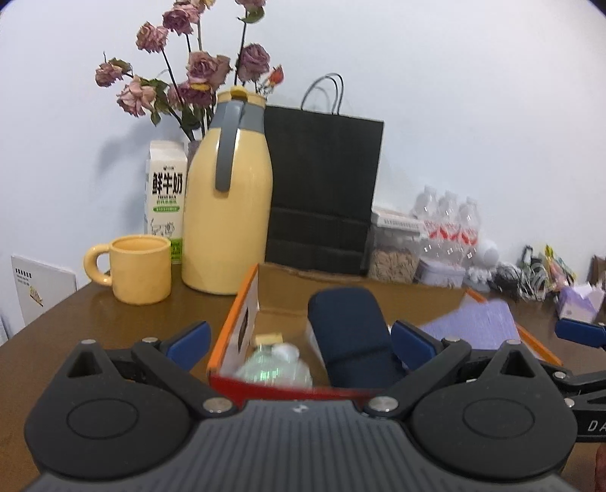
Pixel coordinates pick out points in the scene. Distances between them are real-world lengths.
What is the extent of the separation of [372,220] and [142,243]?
397mm

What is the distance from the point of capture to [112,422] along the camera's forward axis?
0.044 m

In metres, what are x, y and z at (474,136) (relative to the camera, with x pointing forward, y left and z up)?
(0.591, -0.450, 0.302)

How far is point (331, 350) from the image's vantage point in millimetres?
218

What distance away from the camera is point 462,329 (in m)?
0.228

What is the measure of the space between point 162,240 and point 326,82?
48.8 centimetres

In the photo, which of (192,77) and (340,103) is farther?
(340,103)

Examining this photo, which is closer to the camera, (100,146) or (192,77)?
(192,77)

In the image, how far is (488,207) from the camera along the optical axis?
64.1 centimetres

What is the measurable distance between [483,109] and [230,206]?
2.272ft

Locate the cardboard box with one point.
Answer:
(261, 299)

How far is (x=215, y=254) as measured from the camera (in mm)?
396

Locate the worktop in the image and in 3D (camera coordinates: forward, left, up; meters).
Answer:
(114, 326), at (0.278, 0.224, -0.088)

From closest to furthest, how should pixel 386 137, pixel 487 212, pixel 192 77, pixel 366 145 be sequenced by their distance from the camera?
pixel 192 77 < pixel 366 145 < pixel 386 137 < pixel 487 212

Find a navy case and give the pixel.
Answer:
(349, 326)

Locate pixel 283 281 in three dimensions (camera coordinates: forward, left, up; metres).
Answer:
(0.373, 0.024, -0.038)

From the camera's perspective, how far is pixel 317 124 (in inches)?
19.63

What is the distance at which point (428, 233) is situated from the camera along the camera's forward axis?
23.79 inches

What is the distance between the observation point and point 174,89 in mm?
455

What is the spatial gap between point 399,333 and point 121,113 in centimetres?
79.0
